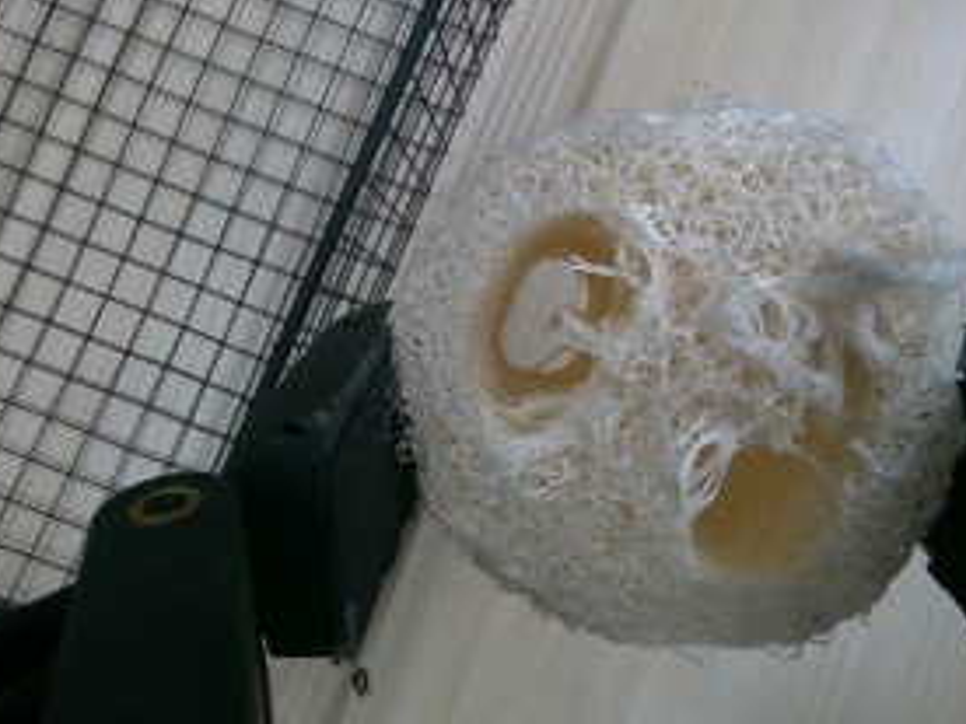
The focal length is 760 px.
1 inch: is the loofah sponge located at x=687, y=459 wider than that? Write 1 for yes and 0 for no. 1
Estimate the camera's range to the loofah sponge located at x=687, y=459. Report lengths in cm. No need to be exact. 8
